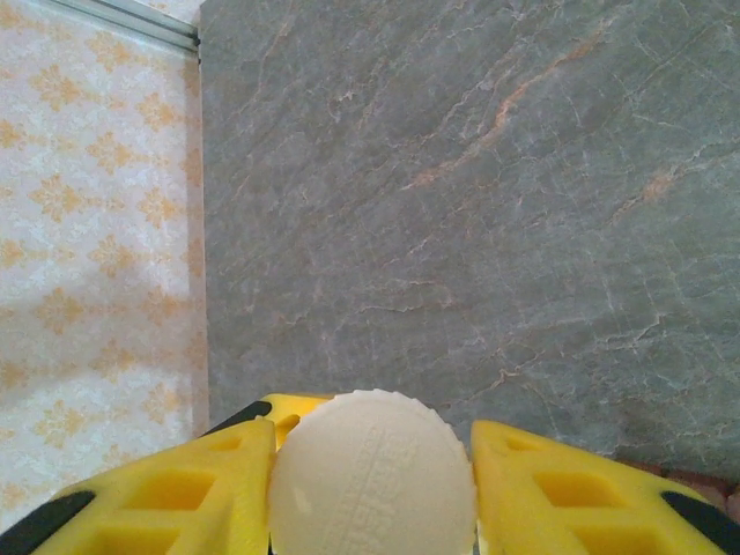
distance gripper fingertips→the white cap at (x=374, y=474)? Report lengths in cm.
1.1 centimeters.

